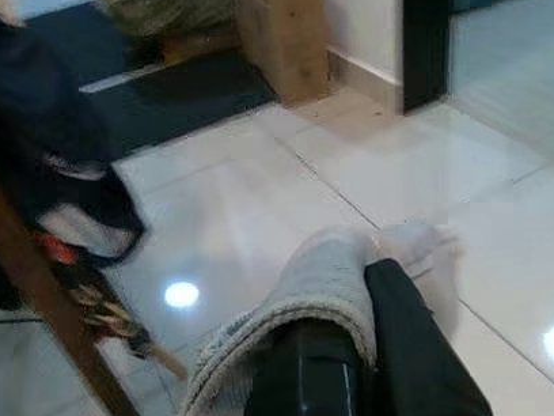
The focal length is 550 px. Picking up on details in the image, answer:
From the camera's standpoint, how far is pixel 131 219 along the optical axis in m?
0.783

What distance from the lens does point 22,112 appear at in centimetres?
58.0

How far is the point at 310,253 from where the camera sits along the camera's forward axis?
0.096 m

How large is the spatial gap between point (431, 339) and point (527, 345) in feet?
3.103

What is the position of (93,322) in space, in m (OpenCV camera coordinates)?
(-0.248, 0.155, 0.742)

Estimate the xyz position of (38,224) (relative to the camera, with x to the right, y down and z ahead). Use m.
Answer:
(-0.279, 0.020, 0.649)

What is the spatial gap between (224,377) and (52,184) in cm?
61.9

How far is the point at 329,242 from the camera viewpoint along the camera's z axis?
10.1 cm

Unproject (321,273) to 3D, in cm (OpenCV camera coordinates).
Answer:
(0.7, 1.0, 8.1)

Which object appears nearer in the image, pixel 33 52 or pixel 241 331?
pixel 241 331

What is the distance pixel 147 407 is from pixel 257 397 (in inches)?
37.51

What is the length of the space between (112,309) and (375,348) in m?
0.720

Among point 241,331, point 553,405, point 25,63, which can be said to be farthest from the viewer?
point 553,405

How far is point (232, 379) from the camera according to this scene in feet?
0.251

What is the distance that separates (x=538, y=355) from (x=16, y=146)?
2.719 feet

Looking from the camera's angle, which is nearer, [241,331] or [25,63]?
[241,331]

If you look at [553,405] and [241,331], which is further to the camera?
[553,405]

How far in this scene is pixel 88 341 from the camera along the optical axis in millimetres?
744

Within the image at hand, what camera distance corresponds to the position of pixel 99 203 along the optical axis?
71.4 centimetres

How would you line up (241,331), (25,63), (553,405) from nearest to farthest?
(241,331), (25,63), (553,405)

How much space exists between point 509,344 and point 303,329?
3.112 ft

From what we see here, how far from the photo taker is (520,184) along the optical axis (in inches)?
47.50

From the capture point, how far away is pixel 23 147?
600 millimetres
